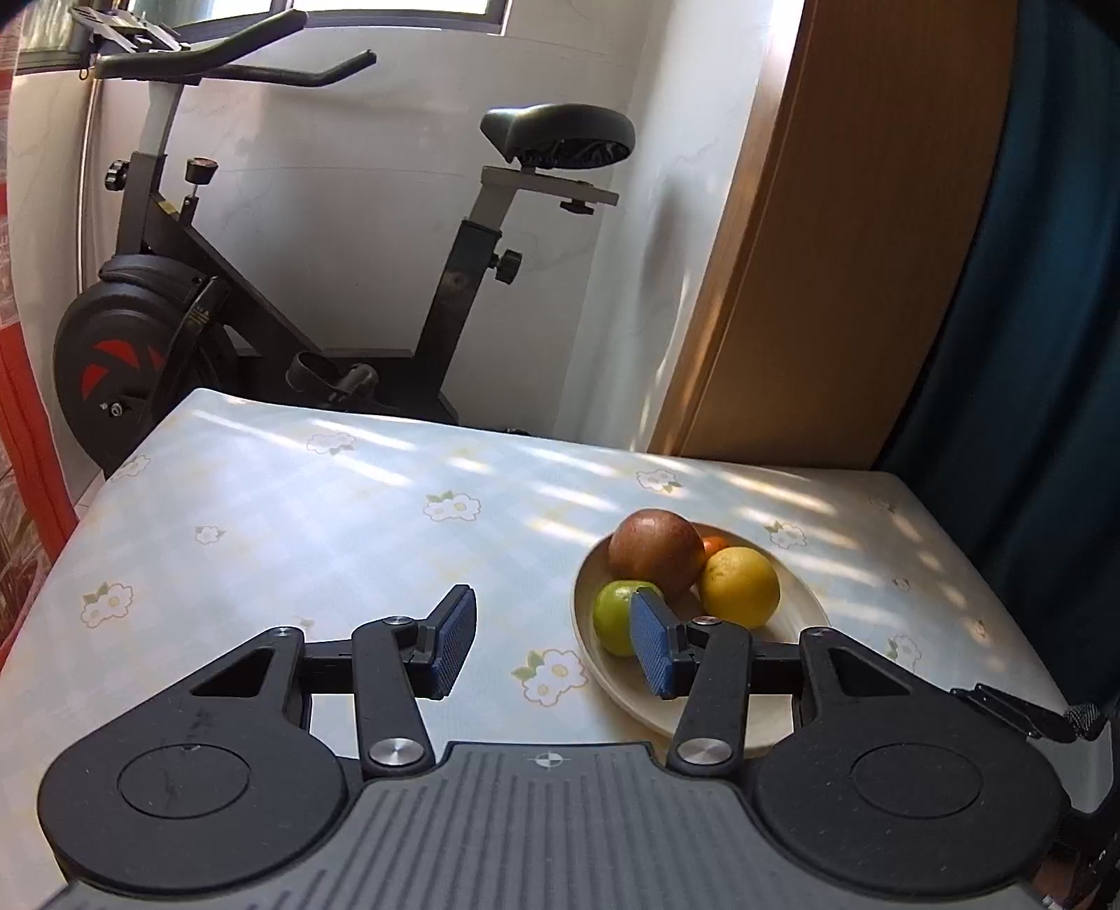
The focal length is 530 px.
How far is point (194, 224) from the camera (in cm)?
81.5
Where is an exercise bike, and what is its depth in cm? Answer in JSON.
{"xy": [145, 336], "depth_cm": 65.6}
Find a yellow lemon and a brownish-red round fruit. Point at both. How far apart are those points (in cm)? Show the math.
Yellow lemon: at (740, 589), depth ≈ 32.3 cm
Brownish-red round fruit: at (659, 548), depth ≈ 33.3 cm
Offset in the image plane ≈ 6.1 cm
Depth offset = 33.3 - 32.3 = 1.0 cm
Total distance = √(offset in the image plane² + depth offset²) = √(6.1² + 1.0²) = 6.2 cm
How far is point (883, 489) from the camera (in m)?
0.58
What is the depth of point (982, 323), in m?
0.48
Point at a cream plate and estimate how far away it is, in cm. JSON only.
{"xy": [799, 611], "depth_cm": 36.2}
